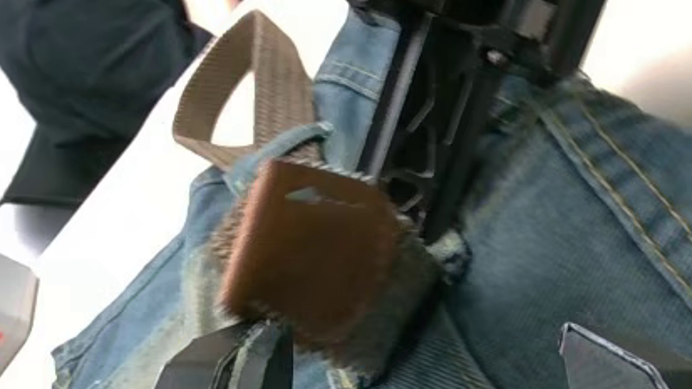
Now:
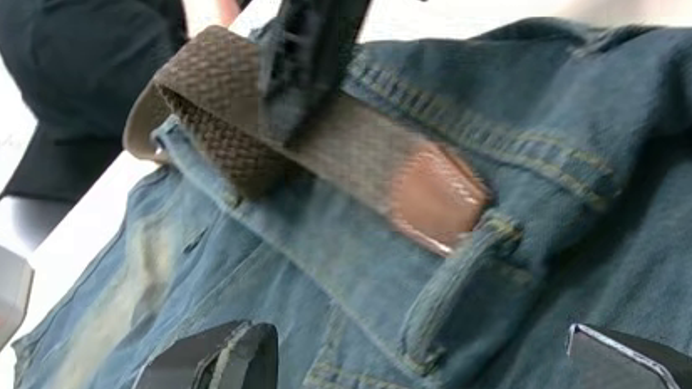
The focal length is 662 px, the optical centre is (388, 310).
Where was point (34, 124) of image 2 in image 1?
[32, 126]
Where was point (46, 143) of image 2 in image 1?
[46, 146]
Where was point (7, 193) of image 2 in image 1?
[7, 199]
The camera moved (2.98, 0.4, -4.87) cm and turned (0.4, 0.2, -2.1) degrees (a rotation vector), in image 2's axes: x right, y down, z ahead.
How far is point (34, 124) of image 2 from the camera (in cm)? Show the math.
Match in image 1: (32, 126)
Lens distortion: small
Without the rotation = (32, 126) rotated by (-0.4, -0.2, 2.1) degrees = (37, 118)
Parallax in y = 118 - 124 = -6 px, too small to triangulate
Depth by eye ≈ 99.6 cm
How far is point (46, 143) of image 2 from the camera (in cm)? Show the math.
Match in image 1: (46, 146)
Lens distortion: small
Without the rotation = (46, 146) rotated by (-0.4, -0.2, 2.1) degrees = (50, 138)
Parallax in y = 138 - 143 = -5 px, too small to triangulate
Depth by eye ≈ 94.9 cm
